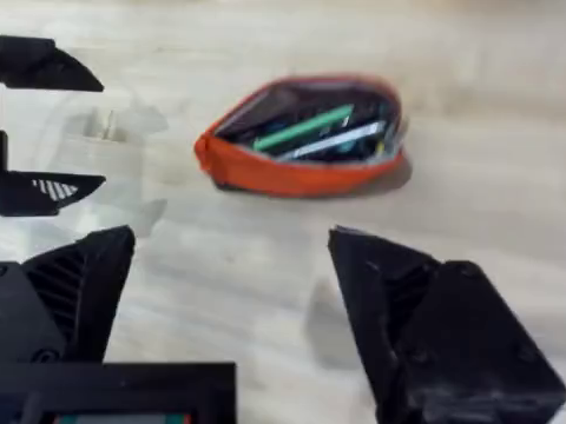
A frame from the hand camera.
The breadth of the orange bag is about 12 centimeters.
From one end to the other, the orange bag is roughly 21 centimeters.
